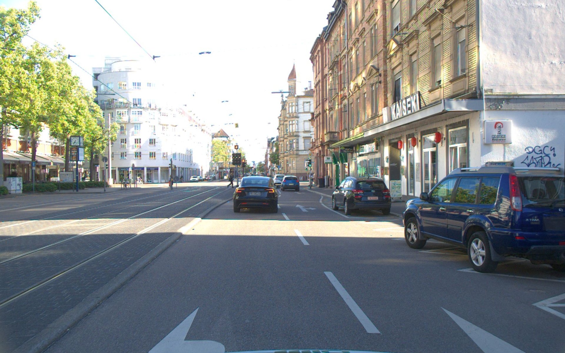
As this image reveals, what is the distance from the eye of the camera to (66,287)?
628 centimetres

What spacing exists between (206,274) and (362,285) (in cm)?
243

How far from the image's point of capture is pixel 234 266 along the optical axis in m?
8.07

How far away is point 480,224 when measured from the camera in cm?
812

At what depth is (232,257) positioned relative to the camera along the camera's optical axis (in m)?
8.99

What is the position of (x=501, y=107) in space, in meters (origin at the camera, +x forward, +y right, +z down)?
(16.88, 7.62, -2.25)

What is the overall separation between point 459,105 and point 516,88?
2.19 metres

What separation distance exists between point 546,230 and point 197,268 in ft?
18.2

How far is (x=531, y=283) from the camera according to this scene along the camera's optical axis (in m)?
7.17

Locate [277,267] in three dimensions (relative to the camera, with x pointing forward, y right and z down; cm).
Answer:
(813, -17, 154)

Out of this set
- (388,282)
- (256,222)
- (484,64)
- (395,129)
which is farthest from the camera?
(395,129)

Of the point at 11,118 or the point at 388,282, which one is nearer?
the point at 388,282

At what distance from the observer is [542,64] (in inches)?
672

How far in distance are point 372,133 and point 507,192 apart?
19.6 metres

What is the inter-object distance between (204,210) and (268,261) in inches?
451

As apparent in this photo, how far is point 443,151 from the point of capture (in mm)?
20262

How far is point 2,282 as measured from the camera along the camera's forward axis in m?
6.72

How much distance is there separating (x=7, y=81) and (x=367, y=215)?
32143 millimetres

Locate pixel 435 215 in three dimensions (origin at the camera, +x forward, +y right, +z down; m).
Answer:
(9.64, 3.01, 0.81)

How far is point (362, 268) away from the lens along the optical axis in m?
8.19

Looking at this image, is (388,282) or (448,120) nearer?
(388,282)

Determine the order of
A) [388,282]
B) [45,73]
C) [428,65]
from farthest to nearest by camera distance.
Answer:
[45,73]
[428,65]
[388,282]

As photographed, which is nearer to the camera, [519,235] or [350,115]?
[519,235]
